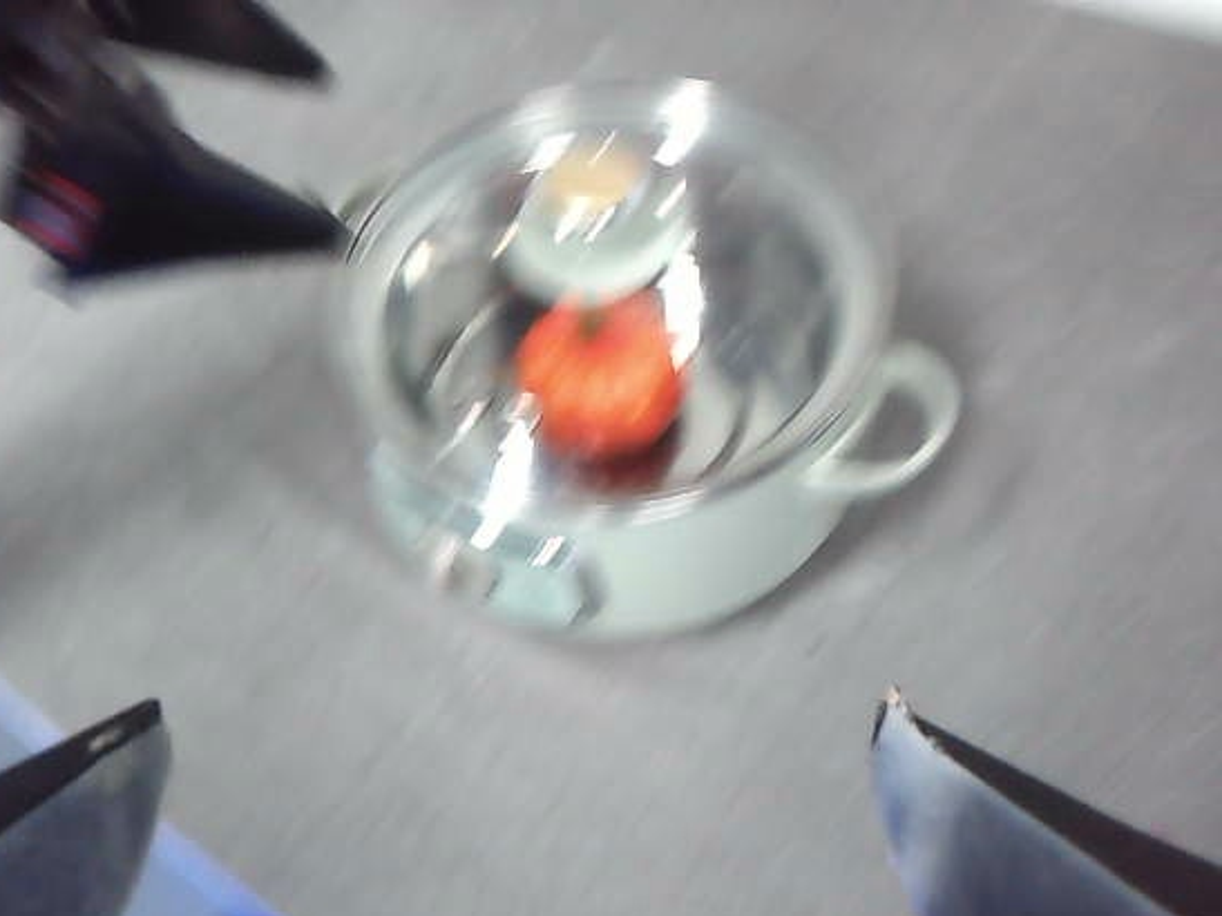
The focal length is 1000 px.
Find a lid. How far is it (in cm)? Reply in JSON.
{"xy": [619, 296], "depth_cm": 42.3}
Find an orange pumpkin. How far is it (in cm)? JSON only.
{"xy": [599, 369], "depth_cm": 46.3}
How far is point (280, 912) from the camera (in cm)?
45.9
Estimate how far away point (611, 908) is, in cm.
44.2
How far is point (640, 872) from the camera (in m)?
0.45
